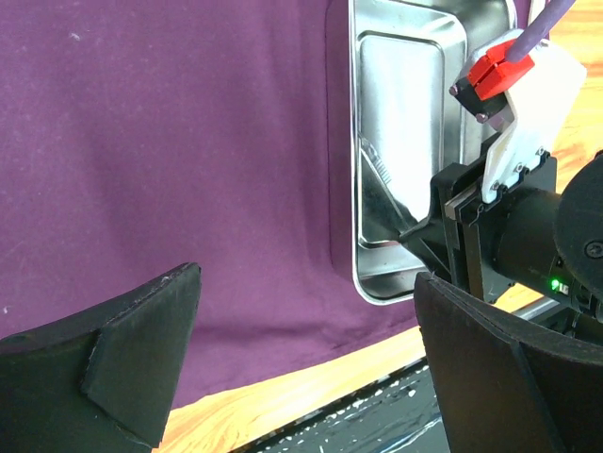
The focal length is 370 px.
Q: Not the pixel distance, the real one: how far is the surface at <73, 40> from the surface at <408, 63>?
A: 242 mm
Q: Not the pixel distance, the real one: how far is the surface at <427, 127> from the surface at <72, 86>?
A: 268 mm
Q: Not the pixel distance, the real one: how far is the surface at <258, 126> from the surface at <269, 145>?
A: 15 mm
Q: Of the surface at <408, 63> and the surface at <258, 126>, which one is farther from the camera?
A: the surface at <408, 63>
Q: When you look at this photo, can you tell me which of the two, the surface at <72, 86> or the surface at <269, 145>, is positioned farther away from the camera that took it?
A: the surface at <269, 145>
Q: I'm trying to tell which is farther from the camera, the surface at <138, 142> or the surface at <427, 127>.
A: the surface at <427, 127>
